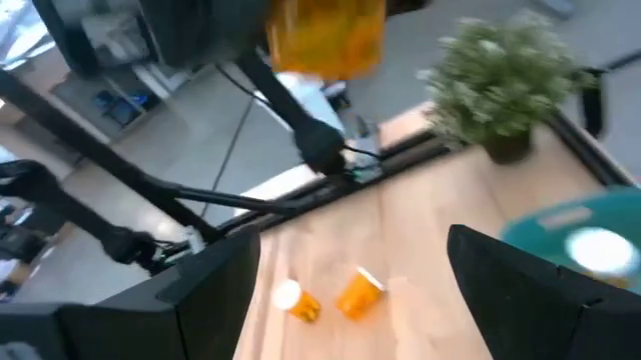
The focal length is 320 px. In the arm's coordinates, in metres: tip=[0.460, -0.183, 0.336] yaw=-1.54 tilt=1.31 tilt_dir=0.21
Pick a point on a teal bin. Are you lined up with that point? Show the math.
Teal bin: at (537, 234)
Spot straight below the gripper: below the picture
Offset right in the picture ≈ 0.092 m
Offset up in the picture ≈ 0.173 m
Picture right, in the arm's axes = (cos(yaw), sin(yaw)) = (cos(-1.54), sin(-1.54)) = (0.031, -1.000)
Picture up, in the arm's axes = (-sin(yaw), cos(yaw)) = (1.000, 0.031)
Move = offset right × picture right + offset up × picture up = 0.092 × (0.031, -1.000) + 0.173 × (1.000, 0.031) = (0.176, -0.087) m
Goal = tip + move = (0.460, -0.183) + (0.176, -0.087) = (0.636, -0.270) m
Distance to move = √(0.176² + (-0.087)²) = 0.196 m
Lined up (within 0.02 m)? 0.196 ≥ 0.02, so no
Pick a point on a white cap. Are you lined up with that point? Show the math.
White cap: at (285, 296)
Spot straight below the gripper: below the picture
Offset right in the picture ≈ -0.252 m
Offset up in the picture ≈ 0.204 m
Picture right, in the arm's axes = (cos(yaw), sin(yaw)) = (cos(-1.54), sin(-1.54)) = (0.031, -1.000)
Picture up, in the arm's axes = (-sin(yaw), cos(yaw)) = (1.000, 0.031)
Move = offset right × picture right + offset up × picture up = -0.252 × (0.031, -1.000) + 0.204 × (1.000, 0.031) = (0.196, 0.258) m
Goal = tip + move = (0.460, -0.183) + (0.196, 0.258) = (0.656, 0.075) m
Distance to move = √(0.196² + 0.258²) = 0.324 m
Lined up (within 0.02 m)? 0.324 ≥ 0.02, so no
